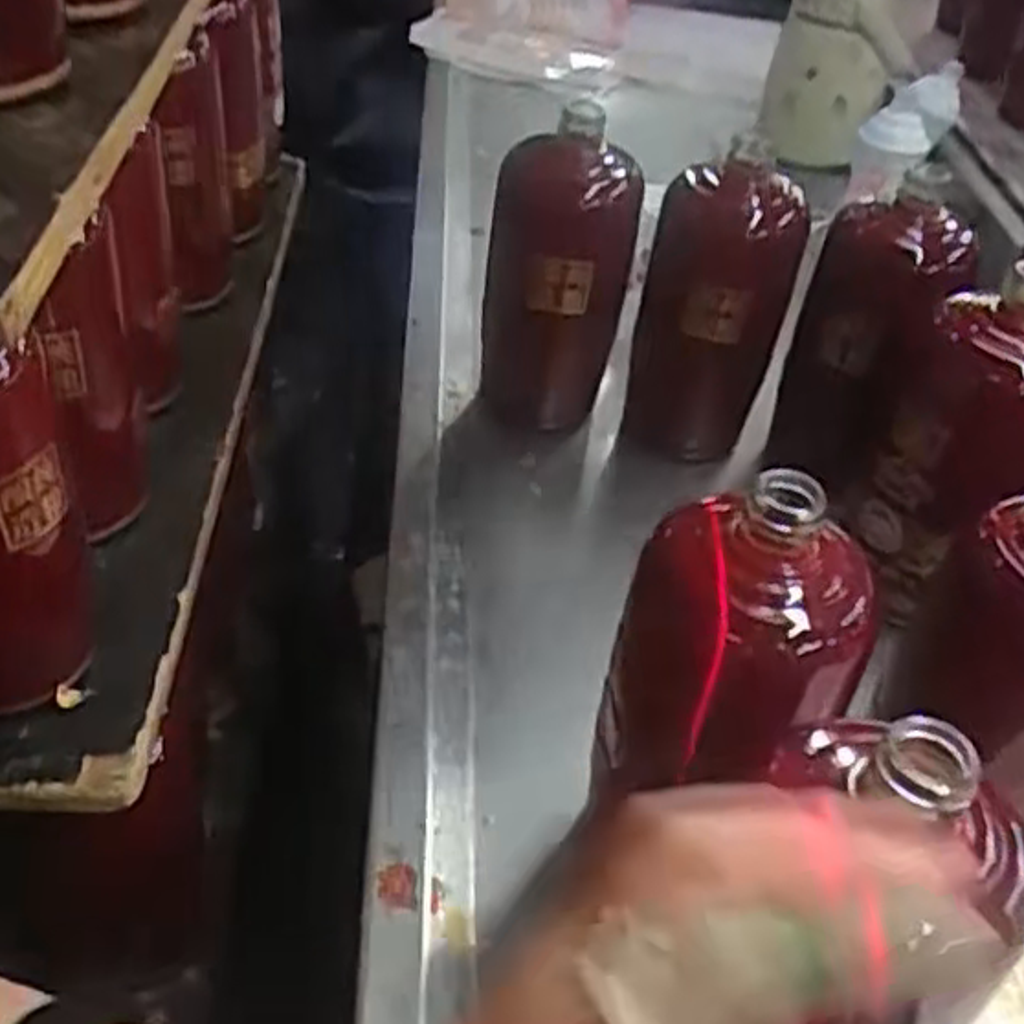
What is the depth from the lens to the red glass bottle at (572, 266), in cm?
68.9
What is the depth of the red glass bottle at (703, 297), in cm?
67.9
